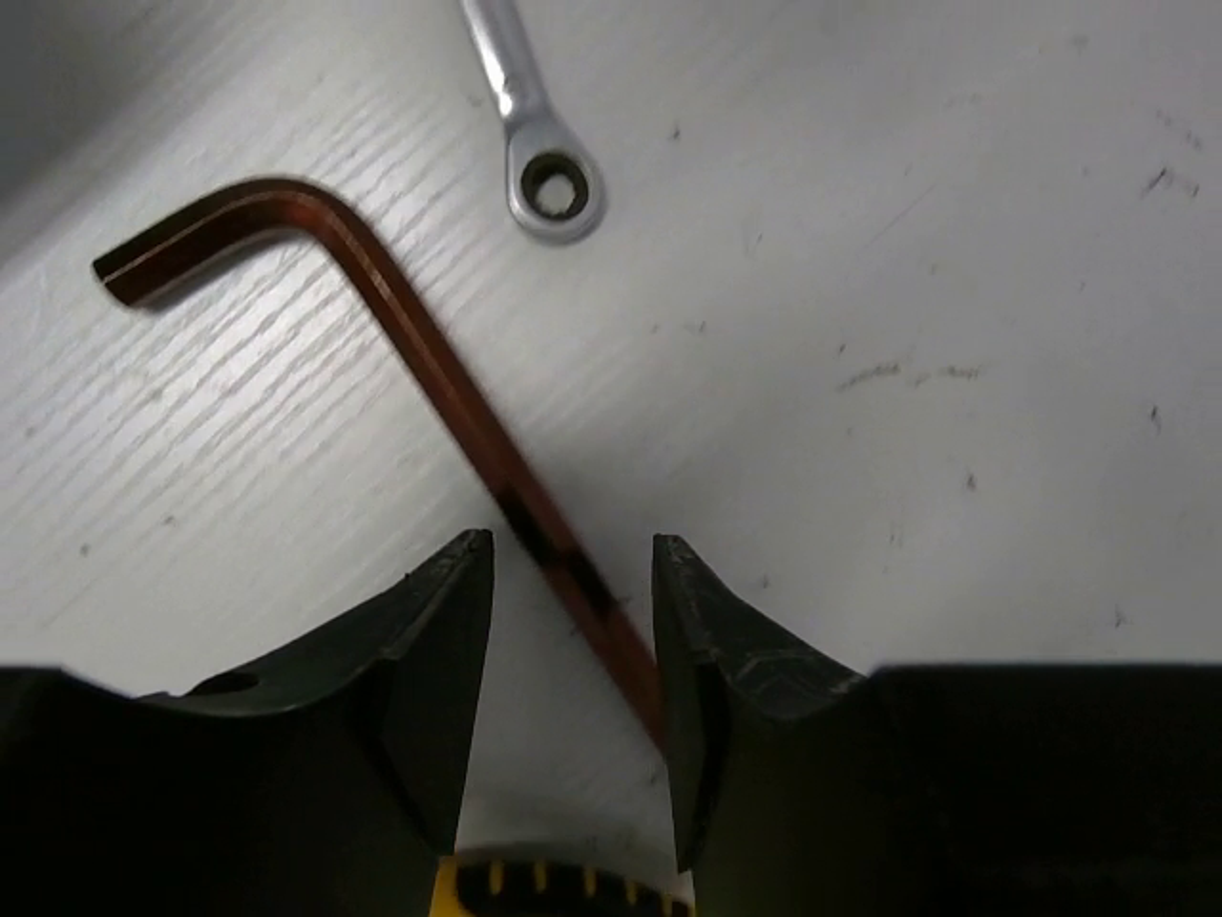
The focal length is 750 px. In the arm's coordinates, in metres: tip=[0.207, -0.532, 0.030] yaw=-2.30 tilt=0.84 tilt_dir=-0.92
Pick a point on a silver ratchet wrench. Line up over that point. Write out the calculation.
Silver ratchet wrench: pixel (554, 182)
Going straight down, the gripper lands at: (563, 543)
Offset right in the picture ~ -0.002 m
Offset up in the picture ~ 0.074 m
Picture right, in the arm's axes = (cos(yaw), sin(yaw)) = (cos(-2.30), sin(-2.30)) = (-0.666, -0.746)
Picture up, in the arm's axes = (-sin(yaw), cos(yaw)) = (0.746, -0.666)
Move = offset right * picture right + offset up * picture up = -0.002 * (-0.666, -0.746) + 0.074 * (0.746, -0.666) = (0.057, -0.048) m
New position = tip + move = (0.207, -0.532) + (0.057, -0.048) = (0.264, -0.580) m
Length of the move = sqrt(0.057**2 + (-0.048)**2) = 0.075 m
Lined up to begin with (within 0.02 m)? 0.075 >= 0.02, so no
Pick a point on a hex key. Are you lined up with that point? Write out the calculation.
Hex key: pixel (239, 214)
Going straight down, the gripper lands at: (563, 543)
Offset right in the picture ~ -0.061 m
Offset up in the picture ~ 0.064 m
Picture right, in the arm's axes = (cos(yaw), sin(yaw)) = (cos(-2.30), sin(-2.30)) = (-0.666, -0.746)
Picture up, in the arm's axes = (-sin(yaw), cos(yaw)) = (0.746, -0.666)
Move = offset right * picture right + offset up * picture up = -0.061 * (-0.666, -0.746) + 0.064 * (0.746, -0.666) = (0.088, 0.003) m
New position = tip + move = (0.207, -0.532) + (0.088, 0.003) = (0.295, -0.529) m
Length of the move = sqrt(0.088**2 + 0.003**2) = 0.088 m
Lined up (within 0.02 m)? 0.088 >= 0.02, so no
